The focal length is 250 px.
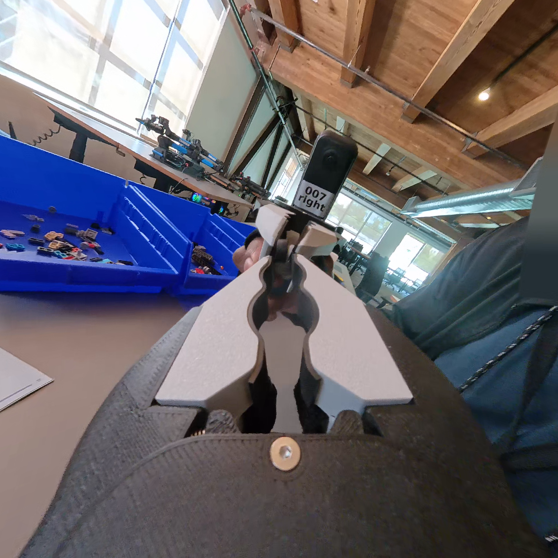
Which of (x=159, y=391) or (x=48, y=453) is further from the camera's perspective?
(x=48, y=453)

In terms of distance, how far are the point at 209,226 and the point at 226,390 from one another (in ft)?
2.206

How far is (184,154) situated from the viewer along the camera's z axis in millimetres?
2305

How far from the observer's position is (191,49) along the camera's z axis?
3.455 m

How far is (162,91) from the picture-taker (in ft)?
11.173

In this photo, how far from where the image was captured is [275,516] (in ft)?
0.136

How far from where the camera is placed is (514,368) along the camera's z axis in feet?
0.724

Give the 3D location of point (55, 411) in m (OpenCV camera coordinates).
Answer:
(-0.182, 0.108, 0.205)

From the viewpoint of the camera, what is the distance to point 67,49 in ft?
7.637

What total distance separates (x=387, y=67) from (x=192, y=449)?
526.1cm

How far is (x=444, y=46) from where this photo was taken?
298.8cm

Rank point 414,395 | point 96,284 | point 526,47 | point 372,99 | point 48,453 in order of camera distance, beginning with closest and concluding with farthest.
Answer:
point 414,395, point 48,453, point 96,284, point 526,47, point 372,99

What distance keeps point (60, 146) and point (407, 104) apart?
460.7 cm

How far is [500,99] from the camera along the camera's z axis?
10.486 feet

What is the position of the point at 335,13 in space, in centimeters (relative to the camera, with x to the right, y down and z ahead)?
(78.3, -364.0, 351.5)

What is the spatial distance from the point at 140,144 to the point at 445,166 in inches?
183.37

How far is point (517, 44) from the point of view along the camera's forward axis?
2520 millimetres

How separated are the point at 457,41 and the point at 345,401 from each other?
3.872 m

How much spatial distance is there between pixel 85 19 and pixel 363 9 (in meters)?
2.781

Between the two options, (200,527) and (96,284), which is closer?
(200,527)

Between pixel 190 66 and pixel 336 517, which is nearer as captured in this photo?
pixel 336 517

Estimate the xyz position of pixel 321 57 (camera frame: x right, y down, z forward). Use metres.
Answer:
(0.730, -3.803, 4.389)

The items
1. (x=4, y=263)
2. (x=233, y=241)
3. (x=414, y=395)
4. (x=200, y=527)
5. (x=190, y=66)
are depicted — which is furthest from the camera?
(x=190, y=66)
